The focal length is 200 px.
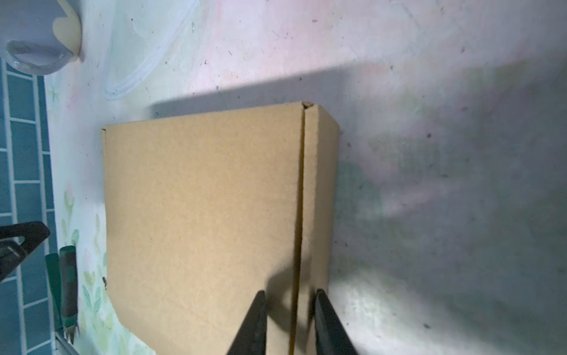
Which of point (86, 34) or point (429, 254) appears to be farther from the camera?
point (86, 34)

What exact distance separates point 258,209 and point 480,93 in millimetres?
110

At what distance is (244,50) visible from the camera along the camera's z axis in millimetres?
151

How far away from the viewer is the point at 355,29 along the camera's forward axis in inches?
4.36

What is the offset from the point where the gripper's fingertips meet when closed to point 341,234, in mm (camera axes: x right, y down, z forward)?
(33, -23, 25)

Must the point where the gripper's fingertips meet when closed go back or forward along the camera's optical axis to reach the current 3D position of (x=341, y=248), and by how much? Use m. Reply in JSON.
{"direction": "forward", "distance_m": 0.026}

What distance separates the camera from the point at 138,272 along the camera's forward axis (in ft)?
0.53

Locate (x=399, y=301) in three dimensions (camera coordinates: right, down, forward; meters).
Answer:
(0.059, 0.057, 0.106)

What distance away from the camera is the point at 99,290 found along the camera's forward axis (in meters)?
0.32

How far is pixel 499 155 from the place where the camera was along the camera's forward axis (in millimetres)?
85

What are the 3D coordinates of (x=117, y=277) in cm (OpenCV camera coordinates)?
(-15.6, 7.8, 18.1)

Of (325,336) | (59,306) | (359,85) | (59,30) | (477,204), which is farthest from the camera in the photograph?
(59,306)

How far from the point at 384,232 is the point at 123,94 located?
324 millimetres

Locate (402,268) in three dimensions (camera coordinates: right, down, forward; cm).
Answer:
(5.9, 4.0, 10.4)

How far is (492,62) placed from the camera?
84 millimetres

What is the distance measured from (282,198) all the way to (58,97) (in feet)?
1.80

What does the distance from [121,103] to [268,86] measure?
9.08 inches

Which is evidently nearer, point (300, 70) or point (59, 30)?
point (300, 70)

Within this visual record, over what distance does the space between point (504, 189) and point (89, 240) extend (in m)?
0.50

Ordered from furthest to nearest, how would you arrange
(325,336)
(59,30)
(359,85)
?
(59,30)
(359,85)
(325,336)

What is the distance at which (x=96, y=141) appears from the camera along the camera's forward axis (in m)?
0.30

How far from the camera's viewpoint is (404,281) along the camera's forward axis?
104mm

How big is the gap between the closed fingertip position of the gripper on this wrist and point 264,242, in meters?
0.03

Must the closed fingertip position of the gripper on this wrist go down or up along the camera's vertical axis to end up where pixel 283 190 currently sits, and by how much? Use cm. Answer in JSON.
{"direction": "up", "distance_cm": 4.9}

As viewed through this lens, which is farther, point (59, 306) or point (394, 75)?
point (59, 306)

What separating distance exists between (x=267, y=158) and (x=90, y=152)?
1.239 feet

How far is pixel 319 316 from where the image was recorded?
0.254 feet
